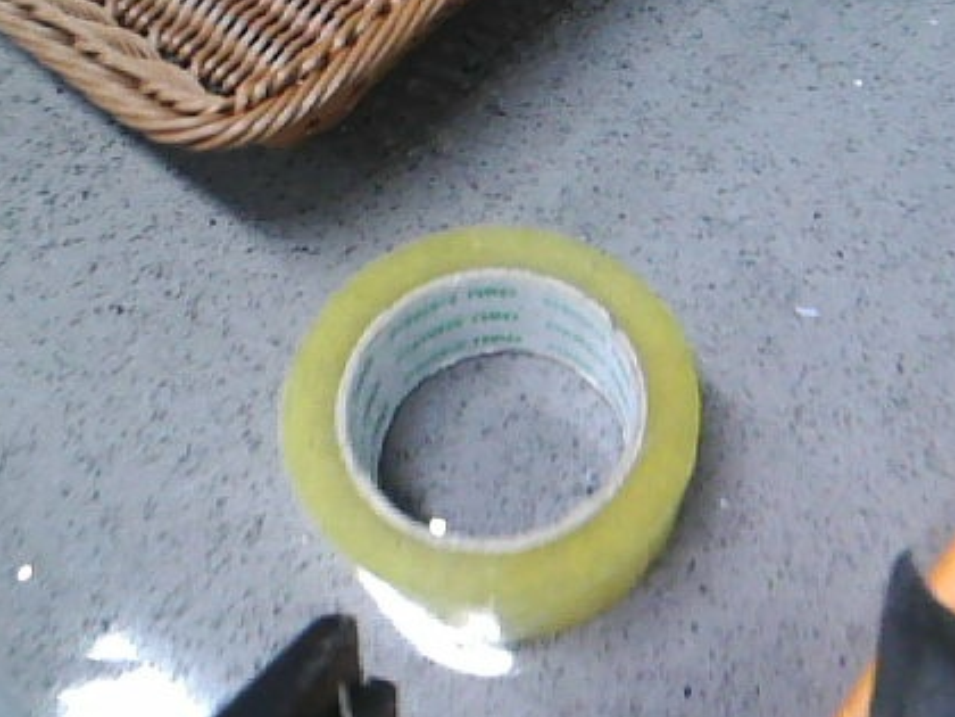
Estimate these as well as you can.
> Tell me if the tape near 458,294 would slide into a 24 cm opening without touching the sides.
Yes
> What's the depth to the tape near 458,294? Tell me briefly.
Around 31.6 cm.
